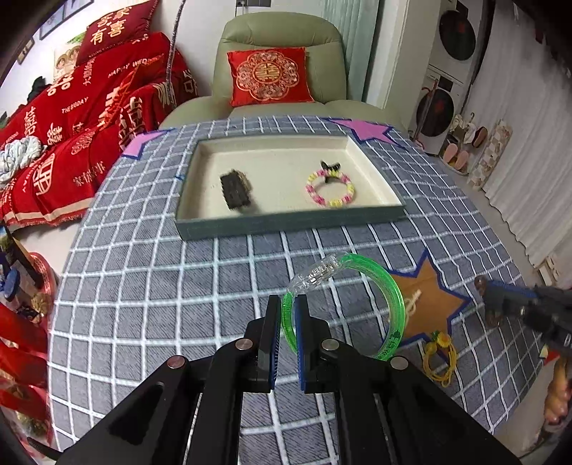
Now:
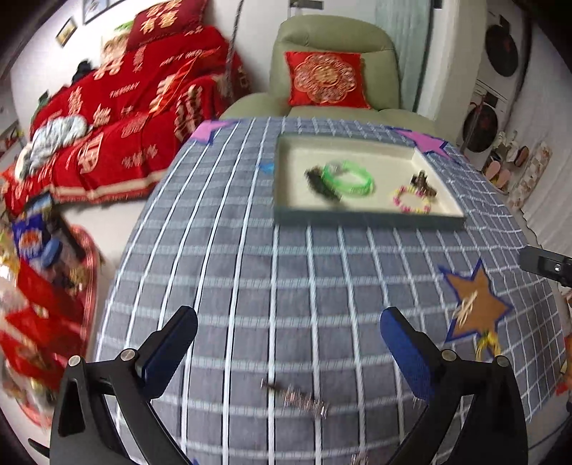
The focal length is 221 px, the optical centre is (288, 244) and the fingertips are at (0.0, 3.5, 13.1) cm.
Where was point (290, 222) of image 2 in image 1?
[197, 235]
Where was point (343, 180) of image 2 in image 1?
[260, 181]
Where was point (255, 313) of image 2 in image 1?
[162, 334]
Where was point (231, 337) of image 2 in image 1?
[144, 360]
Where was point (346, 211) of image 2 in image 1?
[254, 215]
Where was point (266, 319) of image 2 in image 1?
[172, 340]
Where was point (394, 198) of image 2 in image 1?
[312, 194]
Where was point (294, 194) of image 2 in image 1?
[206, 202]
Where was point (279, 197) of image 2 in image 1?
[185, 209]
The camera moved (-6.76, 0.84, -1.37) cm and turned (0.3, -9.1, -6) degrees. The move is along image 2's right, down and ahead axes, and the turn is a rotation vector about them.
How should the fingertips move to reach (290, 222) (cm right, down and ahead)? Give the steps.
Match in image 1: (197, 235)
Lens distortion: too large to triangulate
Estimated depth ≈ 26.7 cm
Right of the camera = (x − centre x) × depth / focal length = (290 − 288) × 26.7 / 221 = 0.2 cm
Down from the camera = (y − centre y) × depth / focal length = (222 − 244) × 26.7 / 221 = -2.7 cm
From the fingertips = (right, down, depth) − fingertips = (0.2, -2.7, 26.7) − (0.0, 3.5, 13.1) = (0.2, -6.2, 13.6) cm
Between the fingers? no
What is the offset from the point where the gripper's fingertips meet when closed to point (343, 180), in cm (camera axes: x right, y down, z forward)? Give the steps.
Match in image 1: (260, 181)
Lens distortion: too large to triangulate
Estimated depth ≈ 33.6 cm
Right of the camera ≈ 8.8 cm
Down from the camera ≈ -10.3 cm
From the fingertips = (right, down, depth) − fingertips = (8.8, -10.3, 33.6) − (0.0, 3.5, 13.1) = (8.8, -13.8, 20.5) cm
Between the fingers? no
